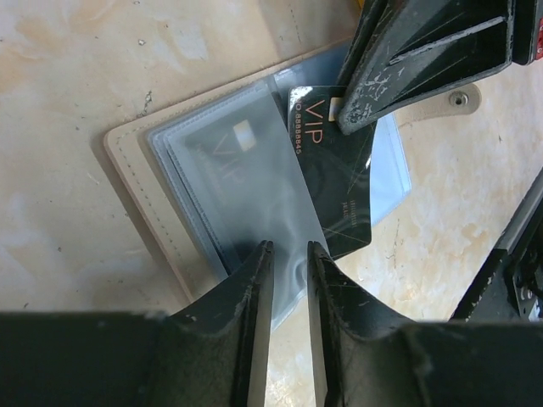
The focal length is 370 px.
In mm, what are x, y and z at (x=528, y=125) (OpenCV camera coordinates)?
(286, -87, 391)

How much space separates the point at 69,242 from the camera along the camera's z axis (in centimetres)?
11.9

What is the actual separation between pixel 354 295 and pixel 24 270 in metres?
0.10

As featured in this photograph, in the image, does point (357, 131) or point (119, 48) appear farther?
point (357, 131)

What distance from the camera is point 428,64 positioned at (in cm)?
16.2

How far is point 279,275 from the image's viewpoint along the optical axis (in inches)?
6.31

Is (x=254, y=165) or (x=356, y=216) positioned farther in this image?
(x=356, y=216)

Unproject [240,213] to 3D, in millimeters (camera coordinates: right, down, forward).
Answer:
(-12, 4, 148)

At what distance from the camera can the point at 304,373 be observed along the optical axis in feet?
0.60

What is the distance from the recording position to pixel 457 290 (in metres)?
0.29

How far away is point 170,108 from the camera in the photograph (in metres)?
0.14

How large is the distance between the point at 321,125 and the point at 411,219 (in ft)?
0.37

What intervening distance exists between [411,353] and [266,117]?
0.437ft

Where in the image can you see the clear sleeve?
(263, 195)

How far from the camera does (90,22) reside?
121 millimetres

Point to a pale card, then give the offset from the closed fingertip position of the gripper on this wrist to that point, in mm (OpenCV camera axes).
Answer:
[228, 147], offset (-24, -41, -5)

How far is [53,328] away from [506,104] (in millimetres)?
417

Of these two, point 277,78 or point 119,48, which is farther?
point 277,78

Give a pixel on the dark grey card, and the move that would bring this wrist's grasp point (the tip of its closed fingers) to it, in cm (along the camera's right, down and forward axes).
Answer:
(338, 182), offset (2.6, -3.0, 3.0)

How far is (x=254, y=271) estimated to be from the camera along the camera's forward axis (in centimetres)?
10.8
